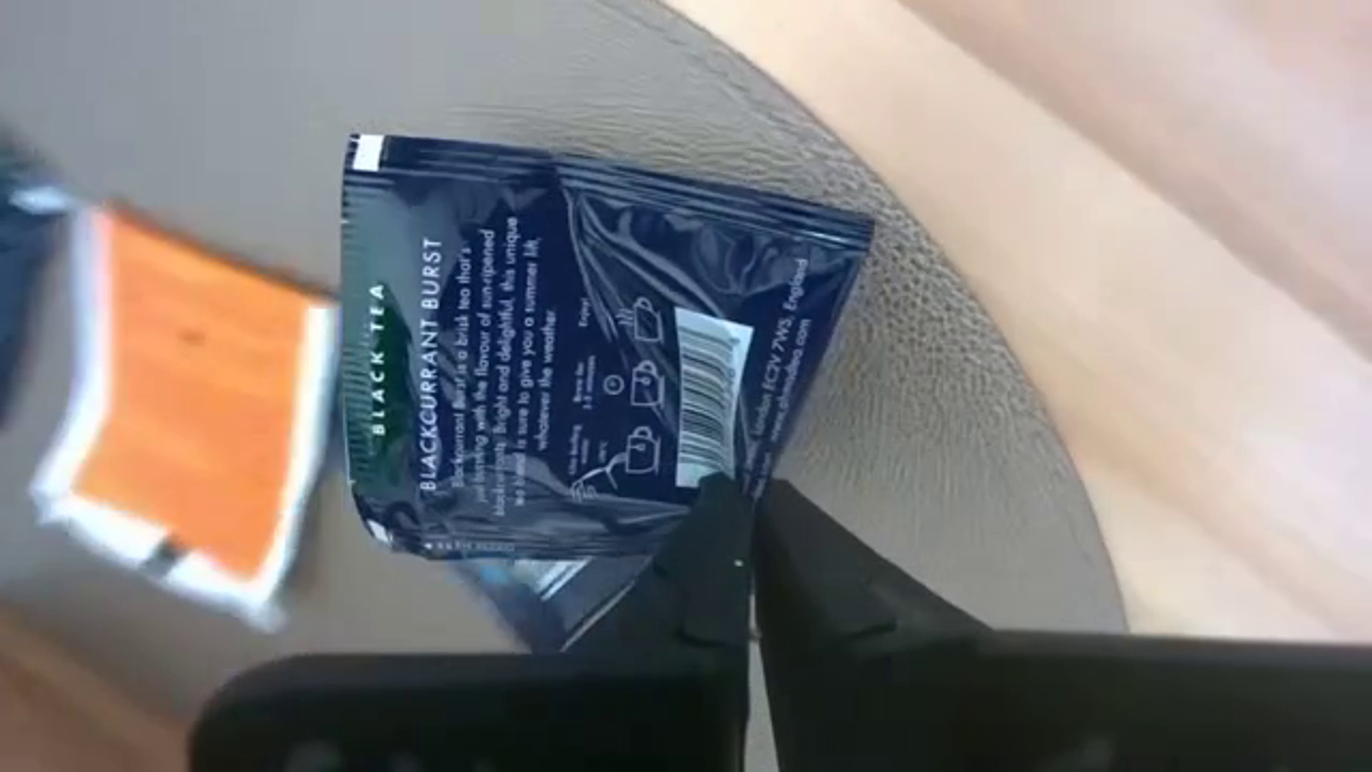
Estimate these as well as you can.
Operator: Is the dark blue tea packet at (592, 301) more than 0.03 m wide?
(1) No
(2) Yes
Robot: 2
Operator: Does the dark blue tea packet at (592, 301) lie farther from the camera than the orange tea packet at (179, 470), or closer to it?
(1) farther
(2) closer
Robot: 2
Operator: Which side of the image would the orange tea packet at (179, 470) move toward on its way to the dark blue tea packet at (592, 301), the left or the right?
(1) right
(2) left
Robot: 1
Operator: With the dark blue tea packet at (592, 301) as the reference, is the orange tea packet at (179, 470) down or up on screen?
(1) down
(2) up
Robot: 1
